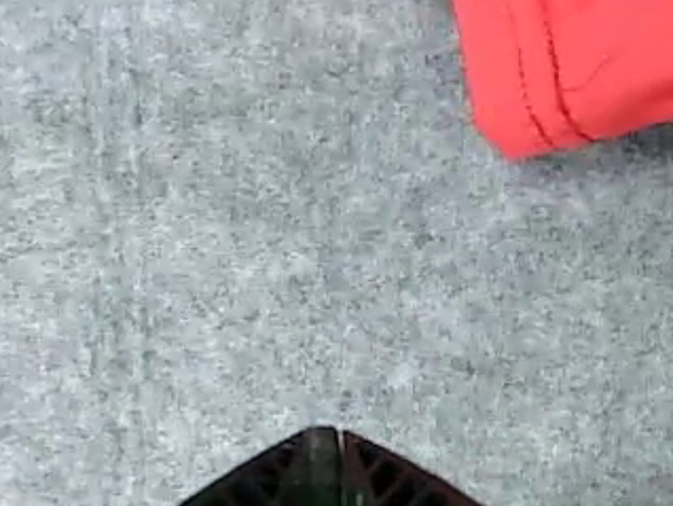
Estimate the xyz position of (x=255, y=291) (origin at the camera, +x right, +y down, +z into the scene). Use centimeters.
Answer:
(-1.9, 0.9, 22.3)

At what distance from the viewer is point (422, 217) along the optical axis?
214 mm

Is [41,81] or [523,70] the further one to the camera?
[41,81]

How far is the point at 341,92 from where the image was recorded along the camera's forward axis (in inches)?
8.46

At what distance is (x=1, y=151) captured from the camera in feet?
0.763

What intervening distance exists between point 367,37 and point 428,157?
29mm

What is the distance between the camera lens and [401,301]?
8.54 inches

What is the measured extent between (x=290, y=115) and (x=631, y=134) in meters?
0.074

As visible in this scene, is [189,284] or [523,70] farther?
[189,284]

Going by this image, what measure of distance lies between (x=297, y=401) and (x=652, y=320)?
8.2 cm

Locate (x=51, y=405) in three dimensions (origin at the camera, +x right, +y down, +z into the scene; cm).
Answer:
(-6.9, 3.7, 23.7)

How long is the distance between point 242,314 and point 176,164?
38mm

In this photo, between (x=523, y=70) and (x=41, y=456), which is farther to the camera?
(x=41, y=456)

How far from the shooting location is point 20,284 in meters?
0.235

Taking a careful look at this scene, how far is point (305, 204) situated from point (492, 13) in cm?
5.8

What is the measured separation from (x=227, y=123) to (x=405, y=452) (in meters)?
0.085

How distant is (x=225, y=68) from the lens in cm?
21.9

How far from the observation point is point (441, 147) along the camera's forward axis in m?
0.211

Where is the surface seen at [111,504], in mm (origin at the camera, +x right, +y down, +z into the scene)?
(-55, 62, 237)

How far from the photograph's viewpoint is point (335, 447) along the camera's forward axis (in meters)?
0.134

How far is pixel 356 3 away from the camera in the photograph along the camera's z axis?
0.212 metres
